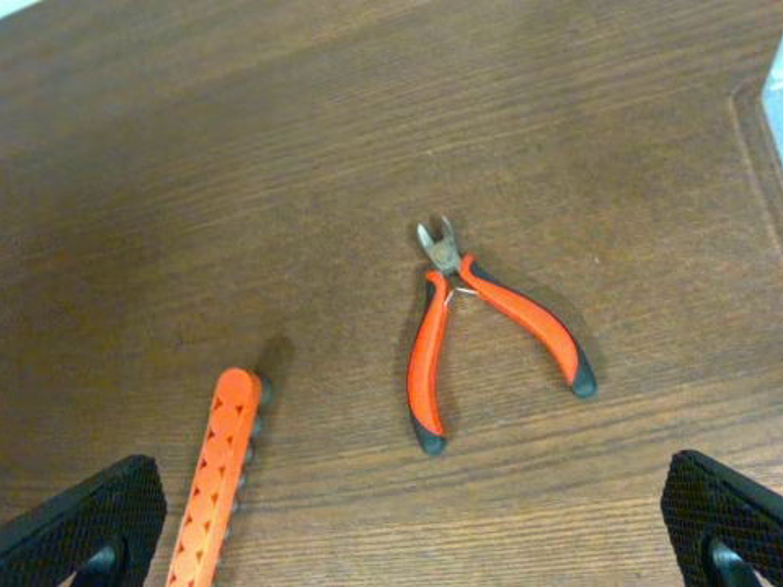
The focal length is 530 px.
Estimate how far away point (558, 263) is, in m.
0.24
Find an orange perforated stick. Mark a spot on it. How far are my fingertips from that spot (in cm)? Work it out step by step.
Where the fingertips would meet: at (412, 482), depth ~ 9.5 cm
Orange perforated stick: at (240, 392), depth ~ 25.2 cm
Forward = object depth - fingertip depth = 25.2 - 9.5 = 15.7 cm
Right of the fingertips ~ -8.3 cm
Down from the fingertips ~ 1.3 cm
Distance = sqrt(forward**2 + right**2 + down**2) = sqrt(15.7**2 + (-8.3)**2 + 1.3**2) = 17.8 cm
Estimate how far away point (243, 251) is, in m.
0.30
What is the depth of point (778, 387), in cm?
20.5
